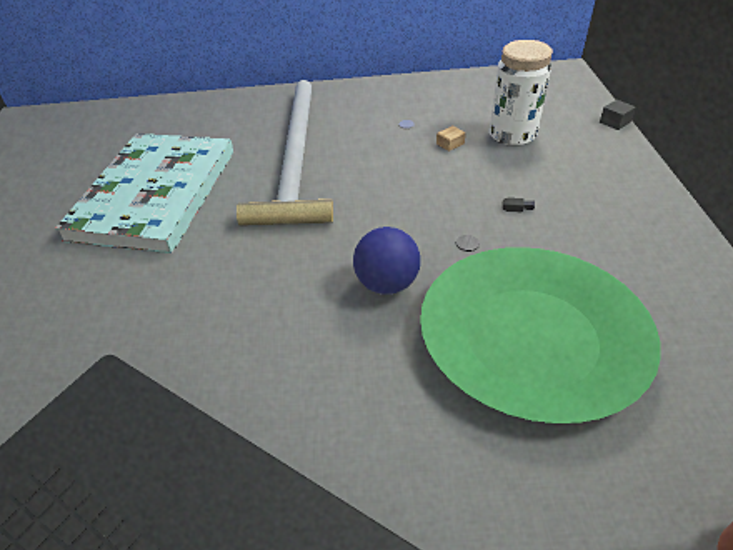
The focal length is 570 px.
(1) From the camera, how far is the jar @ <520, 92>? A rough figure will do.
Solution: 0.71 m.
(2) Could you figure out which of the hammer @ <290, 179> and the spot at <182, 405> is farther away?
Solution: The hammer @ <290, 179>.
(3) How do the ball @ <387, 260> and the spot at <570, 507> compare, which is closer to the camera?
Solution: The spot at <570, 507>.
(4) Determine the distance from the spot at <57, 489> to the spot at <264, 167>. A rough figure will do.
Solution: 0.46 m.
